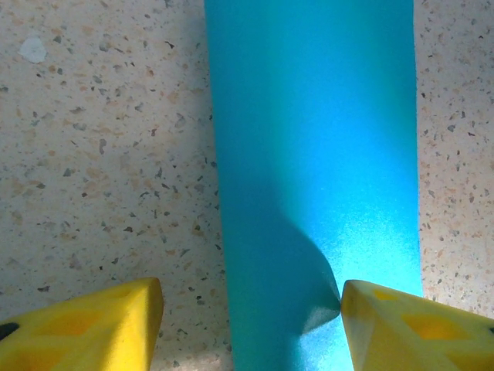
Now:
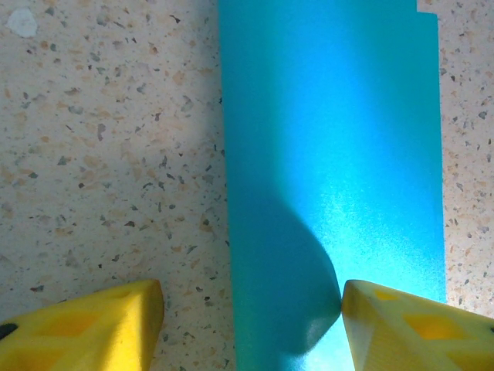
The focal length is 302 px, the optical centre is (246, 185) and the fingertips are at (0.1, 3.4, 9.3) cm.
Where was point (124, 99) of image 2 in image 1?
[123, 116]
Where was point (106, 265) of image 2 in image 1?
[106, 267]
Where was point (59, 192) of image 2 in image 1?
[64, 200]
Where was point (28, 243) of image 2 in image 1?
[35, 247]
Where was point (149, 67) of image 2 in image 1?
[146, 87]
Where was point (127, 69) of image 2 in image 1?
[126, 89]
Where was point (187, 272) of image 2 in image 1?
[181, 273]
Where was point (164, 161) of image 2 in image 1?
[159, 172]
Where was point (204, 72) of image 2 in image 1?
[195, 92]
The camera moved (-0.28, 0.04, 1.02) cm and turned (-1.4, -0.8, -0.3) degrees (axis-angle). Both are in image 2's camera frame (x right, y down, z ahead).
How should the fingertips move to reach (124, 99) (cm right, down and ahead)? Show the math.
Match in image 1: (123, 116)
Lens distortion: small
With the camera's turn undone = (123, 116) rotated by (1.4, 0.8, 0.3) degrees = (128, 108)
Parallax in y = 108 − 99 = 9 px, too small to triangulate
Estimated depth ≈ 9.2 cm
Right of the camera = (x − centre x) × depth / focal length = (124 − 246) × 9.2 / 302 = -3.7 cm
Down from the camera = (y − centre y) × depth / focal length = (99 − 185) × 9.2 / 302 = -2.6 cm
From the fingertips = (right, down, depth) − fingertips = (-3.7, -2.6, 9.2) − (0.1, 3.4, 9.3) = (-3.8, -6.0, -0.1) cm
Between the fingers? no
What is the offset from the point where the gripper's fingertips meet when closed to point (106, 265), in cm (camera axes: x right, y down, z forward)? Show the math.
Match in image 1: (106, 267)
Lens distortion: small
With the camera's turn undone = (106, 267) rotated by (1.4, 0.8, 0.3) degrees = (112, 258)
Parallax in y = 258 − 265 = -7 px, too small to triangulate
Estimated depth ≈ 9.1 cm
Right of the camera = (x − centre x) × depth / focal length = (106 − 246) × 9.1 / 302 = -4.2 cm
Down from the camera = (y − centre y) × depth / focal length = (265 − 185) × 9.1 / 302 = 2.4 cm
From the fingertips = (right, down, depth) − fingertips = (-4.2, 2.4, 9.1) − (0.1, 3.4, 9.3) = (-4.3, -1.0, -0.2) cm
Between the fingers? maybe
